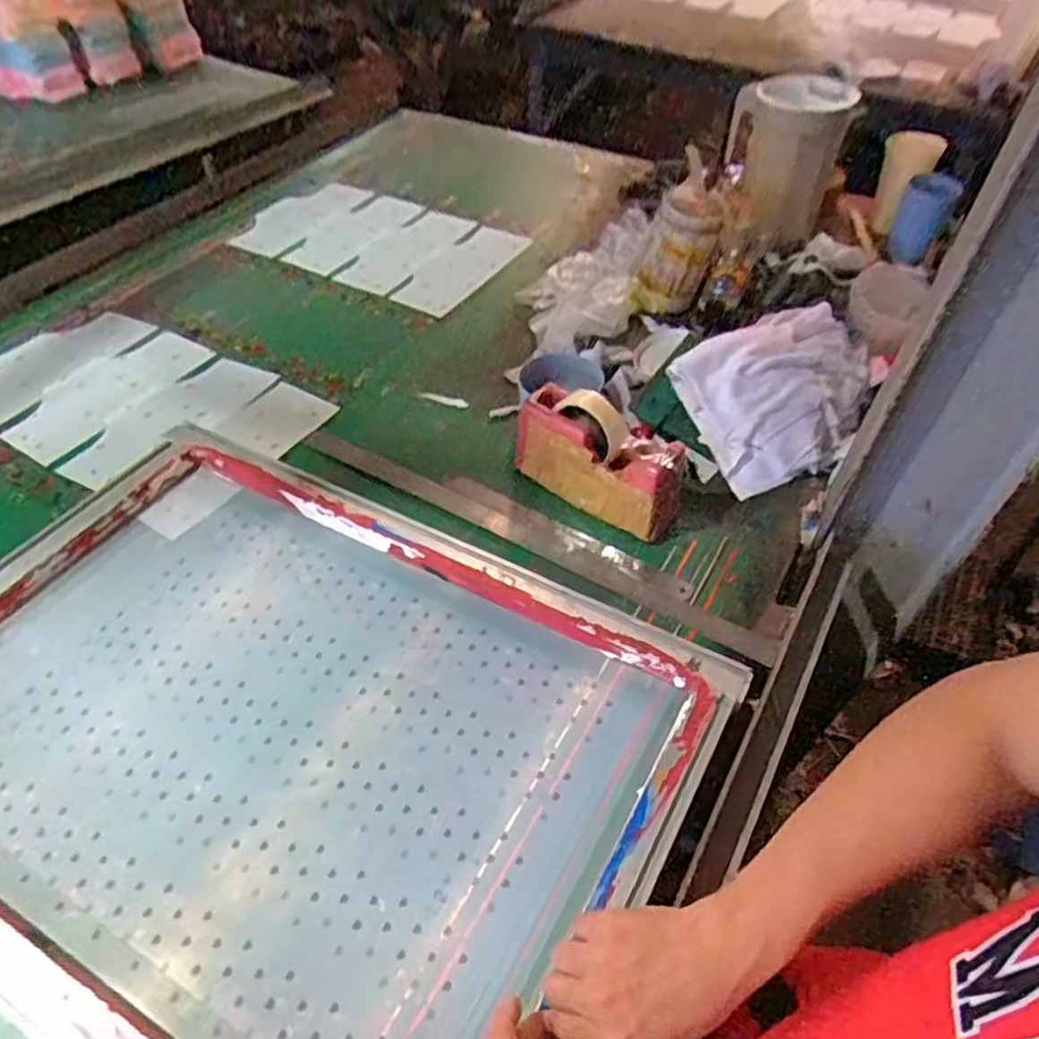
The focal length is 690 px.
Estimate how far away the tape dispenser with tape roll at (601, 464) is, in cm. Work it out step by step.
Edge pixels: (519, 409), (680, 507)
Physical size ≈ 21.7 cm
Apparent size = √((680 - 519)² + (507 - 409)²) = 188 px
Depth = focal length · physical size / apparent size = 690 · 21.7 / 188 = 79.6 cm
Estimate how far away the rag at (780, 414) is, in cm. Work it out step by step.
Edge pixels: (690, 419), (867, 351)
Physical size ≈ 24.7 cm
Apparent size = √((867 - 690)² + (419 - 351)²) = 190 px
Depth = focal length · physical size / apparent size = 690 · 24.7 / 190 = 89.7 cm
